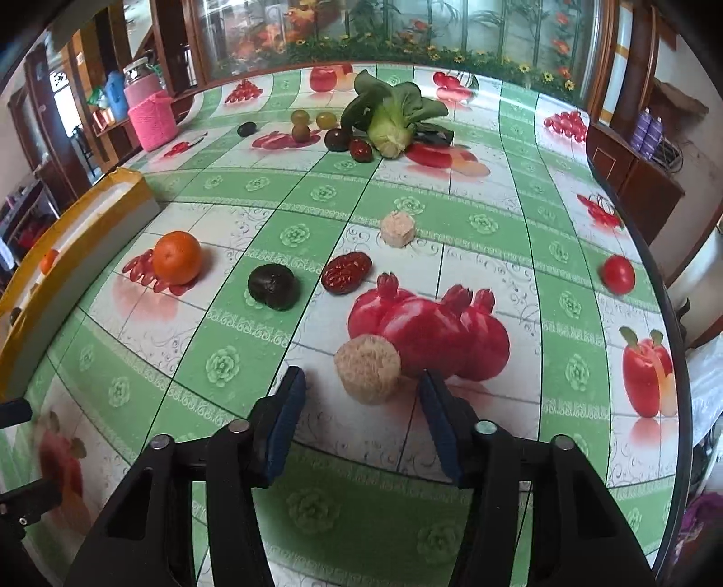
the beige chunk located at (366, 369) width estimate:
2.7 centimeters
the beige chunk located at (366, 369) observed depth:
11.4 centimeters
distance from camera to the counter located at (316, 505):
9.4 centimeters
